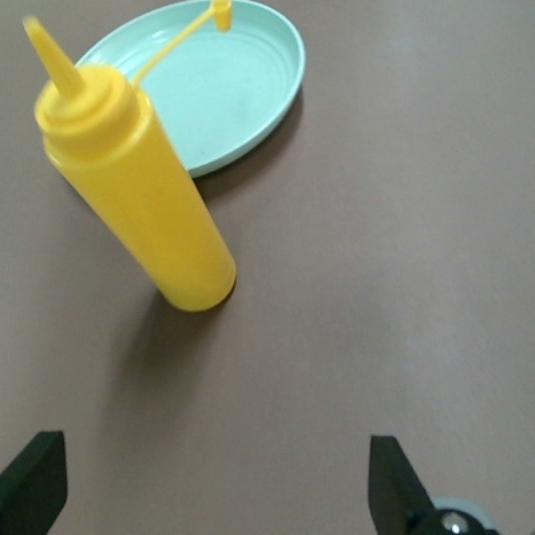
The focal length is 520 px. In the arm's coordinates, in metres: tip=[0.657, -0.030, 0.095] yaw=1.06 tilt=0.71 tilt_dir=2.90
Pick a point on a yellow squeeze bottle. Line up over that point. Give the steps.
Yellow squeeze bottle: pixel (109, 145)
Spot straight below the gripper: (279, 491)
Error right in the picture ~ -0.039 m
Error up in the picture ~ 0.108 m
Picture right, in the arm's axes = (cos(yaw), sin(yaw)) = (cos(1.06), sin(1.06)) = (0.489, 0.872)
Picture up, in the arm's axes = (-sin(yaw), cos(yaw)) = (-0.872, 0.489)
Move = error right * picture right + error up * picture up = -0.039 * (0.489, 0.872) + 0.108 * (-0.872, 0.489) = (-0.113, 0.019) m
Target = tip + move = (0.657, -0.030) + (-0.113, 0.019) = (0.544, -0.011) m
Distance to move = sqrt((-0.113)**2 + 0.019**2) = 0.115 m
Lined up already (within 0.02 m)? 0.115 >= 0.02, so no
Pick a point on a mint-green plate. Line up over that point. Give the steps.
Mint-green plate: pixel (221, 91)
Spot straight below the gripper: (279, 491)
Error right in the picture ~ -0.035 m
Error up in the picture ~ 0.287 m
Picture right, in the arm's axes = (cos(yaw), sin(yaw)) = (cos(1.06), sin(1.06)) = (0.489, 0.872)
Picture up, in the arm's axes = (-sin(yaw), cos(yaw)) = (-0.872, 0.489)
Move = error right * picture right + error up * picture up = -0.035 * (0.489, 0.872) + 0.287 * (-0.872, 0.489) = (-0.267, 0.110) m
Target = tip + move = (0.657, -0.030) + (-0.267, 0.110) = (0.390, 0.080) m
Distance to move = sqrt((-0.267)**2 + 0.110**2) = 0.289 m
Lined up already (within 0.02 m)? 0.289 >= 0.02, so no
